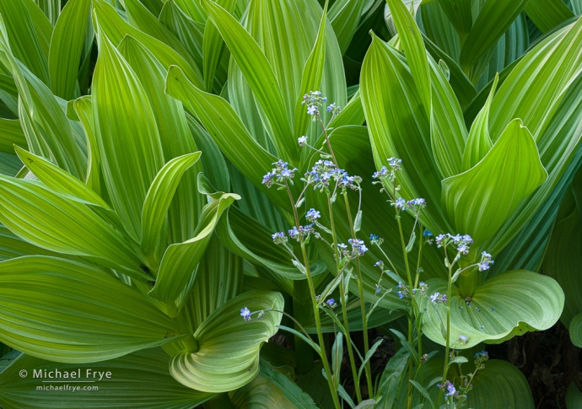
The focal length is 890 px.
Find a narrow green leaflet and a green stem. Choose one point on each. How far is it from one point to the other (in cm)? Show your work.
Narrow green leaflet: pixel (136, 131), depth: about 106.5 cm
Green stem: pixel (344, 304), depth: about 93.2 cm
Difference across the image: about 30.9 cm
Depth difference = 106.5 - 93.2 = 13.3 cm
Straight-line distance = sqrt(difference across the image^2 + depth difference^2) = sqrt(30.9^2 + 13.3^2) = 33.6 cm
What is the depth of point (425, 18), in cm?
137.1
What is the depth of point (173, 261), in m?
0.99
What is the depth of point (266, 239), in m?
1.16
